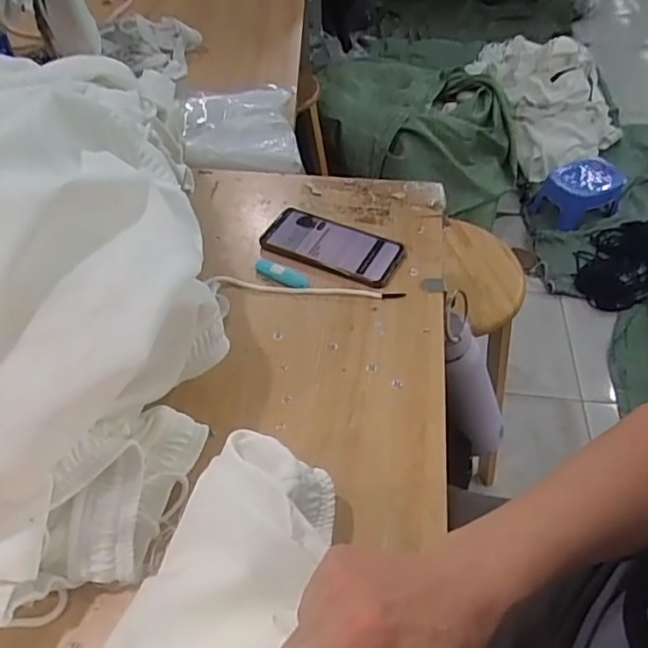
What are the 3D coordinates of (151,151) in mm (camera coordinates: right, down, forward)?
(-169, -169, 579)

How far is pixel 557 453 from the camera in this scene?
1349 millimetres

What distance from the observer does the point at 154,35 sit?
1.12 m

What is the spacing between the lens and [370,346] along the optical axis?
24.21 inches

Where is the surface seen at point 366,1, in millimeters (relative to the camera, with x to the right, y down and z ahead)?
(169, -1282, 2350)

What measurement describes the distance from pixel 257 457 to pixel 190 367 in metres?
0.12

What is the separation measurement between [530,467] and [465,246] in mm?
600

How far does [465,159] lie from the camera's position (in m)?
1.73

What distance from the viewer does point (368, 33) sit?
265.3 centimetres

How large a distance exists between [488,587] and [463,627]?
28 millimetres

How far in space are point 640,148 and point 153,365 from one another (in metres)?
2.06

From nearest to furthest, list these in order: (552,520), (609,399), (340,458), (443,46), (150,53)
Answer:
1. (552,520)
2. (340,458)
3. (150,53)
4. (609,399)
5. (443,46)

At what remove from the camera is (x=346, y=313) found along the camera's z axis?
651 millimetres

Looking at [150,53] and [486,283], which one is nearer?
[486,283]

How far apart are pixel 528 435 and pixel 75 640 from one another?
112.9 cm

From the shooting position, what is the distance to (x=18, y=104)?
0.46 metres

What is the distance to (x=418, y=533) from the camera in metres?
0.48

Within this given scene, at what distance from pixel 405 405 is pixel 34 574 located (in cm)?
33.6

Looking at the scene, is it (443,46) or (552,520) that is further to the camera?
(443,46)

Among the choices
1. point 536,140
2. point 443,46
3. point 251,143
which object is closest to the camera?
point 251,143

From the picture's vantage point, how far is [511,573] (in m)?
0.30

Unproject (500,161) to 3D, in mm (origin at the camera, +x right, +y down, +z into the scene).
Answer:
(545, -502, 1822)

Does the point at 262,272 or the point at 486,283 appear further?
the point at 486,283
